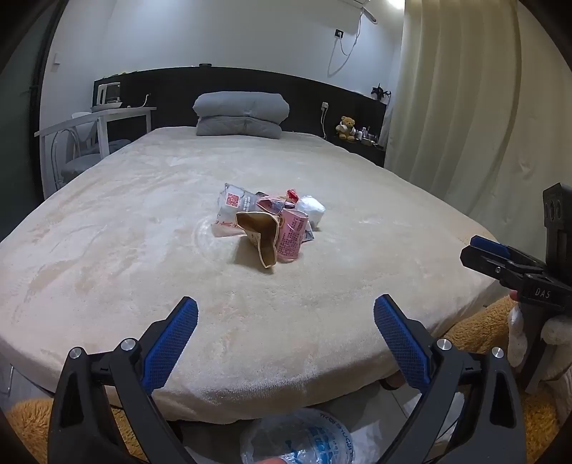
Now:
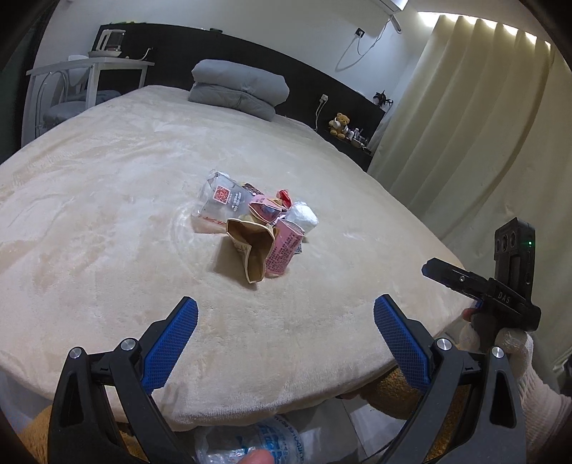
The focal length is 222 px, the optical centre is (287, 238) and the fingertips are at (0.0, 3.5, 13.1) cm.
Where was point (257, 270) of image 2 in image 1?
[271, 257]
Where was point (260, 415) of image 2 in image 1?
[291, 396]
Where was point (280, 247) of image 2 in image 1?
[287, 232]
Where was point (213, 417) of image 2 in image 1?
[239, 394]
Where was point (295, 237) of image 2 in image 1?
[298, 221]
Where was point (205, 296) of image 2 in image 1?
[227, 283]
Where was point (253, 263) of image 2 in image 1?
[268, 252]
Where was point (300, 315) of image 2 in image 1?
[317, 291]
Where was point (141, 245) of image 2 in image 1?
[169, 251]
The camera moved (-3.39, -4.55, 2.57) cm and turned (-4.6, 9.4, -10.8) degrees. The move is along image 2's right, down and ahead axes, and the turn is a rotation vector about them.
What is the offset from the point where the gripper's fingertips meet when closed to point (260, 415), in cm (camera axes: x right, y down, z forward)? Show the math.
Match in image 1: (291, 396)
Lens distortion: too large to triangulate
Estimated depth ≈ 19.1 cm
Right of the camera ≈ -3.1 cm
Down from the camera ≈ 20.2 cm
Offset = (right, down, depth) − fingertips = (-3.1, 20.2, 19.1) − (0.0, 3.5, 13.1) = (-3.1, 16.7, 6.0) cm
If I closed now, would that point be between the fingertips? no
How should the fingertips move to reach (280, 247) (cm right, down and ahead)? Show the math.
Match in image 1: (287, 232)
Lens distortion: small
With the camera's turn undone = (287, 232) rotated by (4.6, -9.4, 10.8) degrees = (253, 211)
Disparity in y = 211 − 247 = -36 px
Pixels from centre = 211 − 238 = -27 px
Depth = (focal length × move down − pixels from centre × move ahead) / disparity = (222 × (-4.55) − (-27) × 2.57) / (-36) = (-1010.1 − (-69.39)) / (-36) = -940.71 / (-36) = 26.1 cm
Right of the camera = (x − centre x) × depth / focal length = (280 − 287) × 26.1 / 222 = -0.8 cm
Down from the camera = (y − centre y) × depth / focal length = (247 − 238) × 26.1 / 222 = 1.1 cm
Offset = (right, down, depth) − fingertips = (-0.8, 1.1, 26.1) − (0.0, 3.5, 13.1) = (-0.8, -2.4, 13.0) cm
If I closed now, would that point be between the fingertips? no
